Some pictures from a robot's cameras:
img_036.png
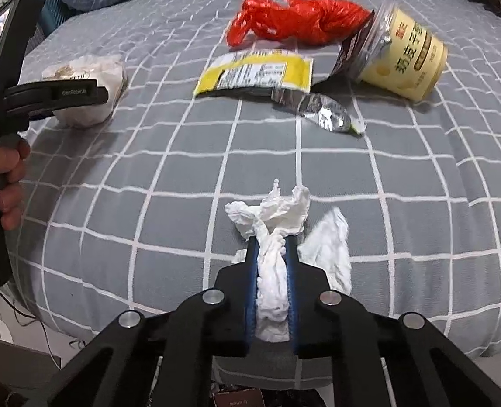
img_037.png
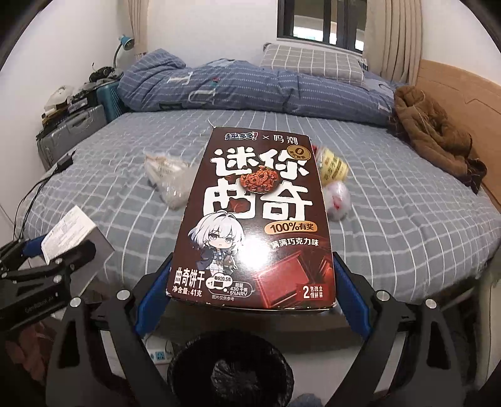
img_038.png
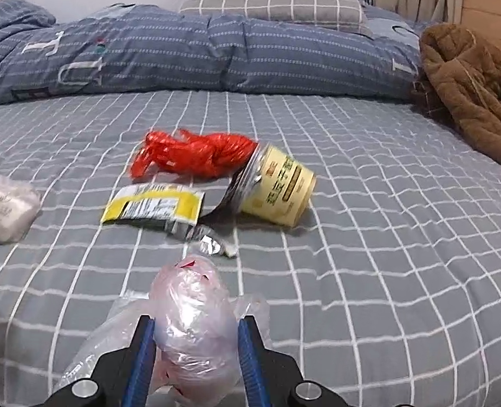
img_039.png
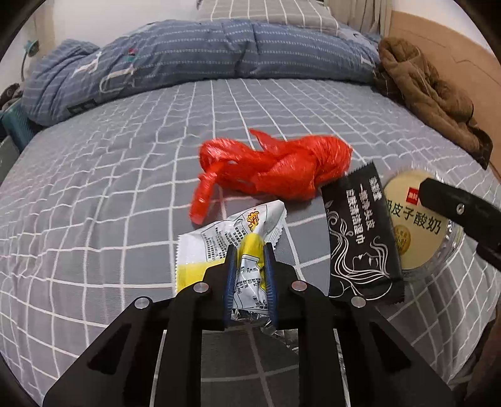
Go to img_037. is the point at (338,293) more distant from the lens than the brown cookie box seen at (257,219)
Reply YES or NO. NO
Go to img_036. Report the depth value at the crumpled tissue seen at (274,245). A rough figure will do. 11 centimeters
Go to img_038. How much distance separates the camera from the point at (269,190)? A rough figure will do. 33 centimeters
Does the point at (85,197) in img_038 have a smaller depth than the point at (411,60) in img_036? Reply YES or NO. NO
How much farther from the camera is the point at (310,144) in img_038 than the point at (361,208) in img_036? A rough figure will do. 44 centimeters
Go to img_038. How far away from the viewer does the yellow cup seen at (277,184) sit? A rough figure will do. 33 centimeters
